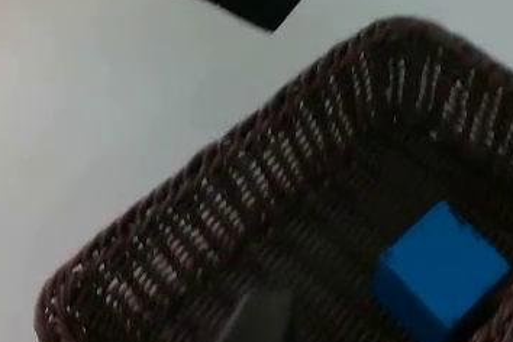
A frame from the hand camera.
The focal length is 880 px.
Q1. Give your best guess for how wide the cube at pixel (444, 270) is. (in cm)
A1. It measures about 6.3cm.

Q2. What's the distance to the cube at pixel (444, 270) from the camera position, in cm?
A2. Close to 45.2cm.

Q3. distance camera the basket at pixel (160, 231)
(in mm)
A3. Somewhere near 480mm.

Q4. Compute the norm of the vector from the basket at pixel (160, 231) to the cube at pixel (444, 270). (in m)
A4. 0.154m

